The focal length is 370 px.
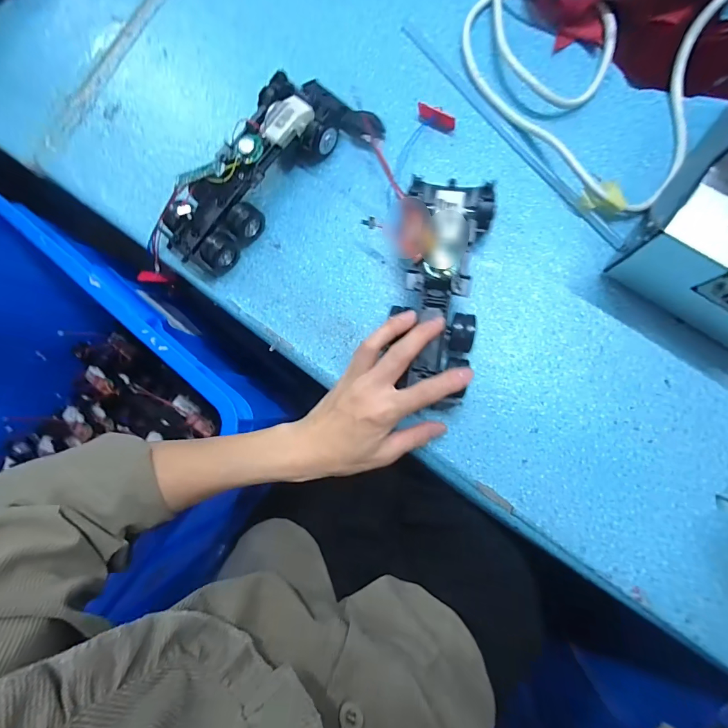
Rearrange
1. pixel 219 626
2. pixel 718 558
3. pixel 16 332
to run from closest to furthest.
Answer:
pixel 219 626, pixel 718 558, pixel 16 332

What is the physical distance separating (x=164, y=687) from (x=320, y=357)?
0.237 m

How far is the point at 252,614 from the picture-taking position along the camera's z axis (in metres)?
0.255

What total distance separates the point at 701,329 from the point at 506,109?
25.4cm

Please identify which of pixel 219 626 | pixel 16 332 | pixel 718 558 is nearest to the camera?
pixel 219 626

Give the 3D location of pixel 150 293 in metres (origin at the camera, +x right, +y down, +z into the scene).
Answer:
(-0.313, -0.103, 0.535)

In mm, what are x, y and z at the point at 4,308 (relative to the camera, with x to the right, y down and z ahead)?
(-560, -87, 568)

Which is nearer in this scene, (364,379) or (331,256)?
(364,379)

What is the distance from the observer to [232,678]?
207mm

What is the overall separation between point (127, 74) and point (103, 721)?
0.542 m

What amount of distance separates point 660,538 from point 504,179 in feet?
1.062

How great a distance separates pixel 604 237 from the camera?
0.313 m

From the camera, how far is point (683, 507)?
285 mm

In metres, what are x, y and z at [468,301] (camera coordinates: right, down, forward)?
(0.093, -0.055, 0.325)

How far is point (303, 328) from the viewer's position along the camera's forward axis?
34.5cm

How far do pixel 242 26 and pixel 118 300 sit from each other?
1.053 ft

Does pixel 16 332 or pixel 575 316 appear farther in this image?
pixel 16 332

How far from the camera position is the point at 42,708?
0.138 meters

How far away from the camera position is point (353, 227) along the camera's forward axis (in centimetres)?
34.7

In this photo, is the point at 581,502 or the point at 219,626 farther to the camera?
the point at 581,502

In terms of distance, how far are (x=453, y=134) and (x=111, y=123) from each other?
0.362 metres

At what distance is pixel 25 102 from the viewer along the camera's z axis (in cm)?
40.7

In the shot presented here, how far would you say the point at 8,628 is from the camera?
0.180 metres
